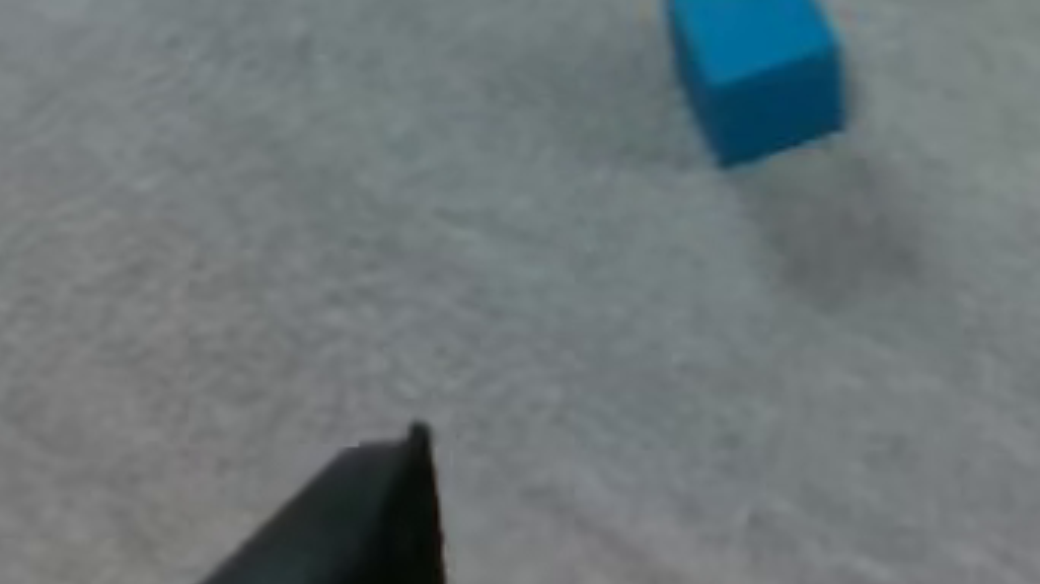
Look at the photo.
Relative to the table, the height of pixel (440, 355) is 0.0 cm.
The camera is 42.8 cm above the table.
